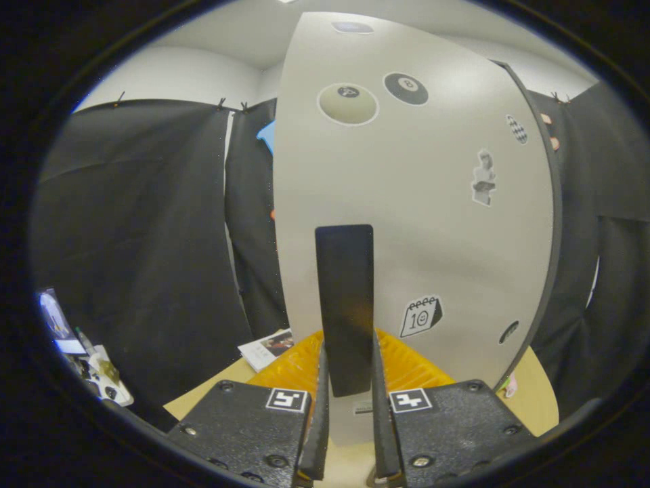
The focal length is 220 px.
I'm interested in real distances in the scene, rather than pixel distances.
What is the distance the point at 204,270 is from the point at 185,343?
0.465 m

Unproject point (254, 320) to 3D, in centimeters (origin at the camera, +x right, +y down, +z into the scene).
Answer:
(-40.8, 48.9, 111.3)

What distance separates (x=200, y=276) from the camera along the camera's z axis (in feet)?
3.108

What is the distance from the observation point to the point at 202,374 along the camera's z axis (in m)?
0.847

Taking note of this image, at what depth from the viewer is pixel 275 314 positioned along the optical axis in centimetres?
105.0

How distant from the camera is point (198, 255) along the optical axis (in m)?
0.948

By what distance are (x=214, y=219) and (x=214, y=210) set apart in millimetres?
57

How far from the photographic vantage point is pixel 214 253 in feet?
3.326

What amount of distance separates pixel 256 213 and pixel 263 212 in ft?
0.147

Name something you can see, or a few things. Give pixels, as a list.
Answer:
- black cloth (139, 224)
- tabletop (535, 400)
- cabinet door (423, 203)
- booklet (264, 349)

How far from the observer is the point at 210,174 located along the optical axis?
99.2cm

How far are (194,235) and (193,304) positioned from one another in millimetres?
388

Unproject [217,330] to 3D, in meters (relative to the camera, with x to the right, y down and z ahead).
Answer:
(-0.588, 0.516, 0.968)

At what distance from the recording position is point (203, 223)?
38.34 inches

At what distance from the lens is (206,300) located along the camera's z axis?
954 mm
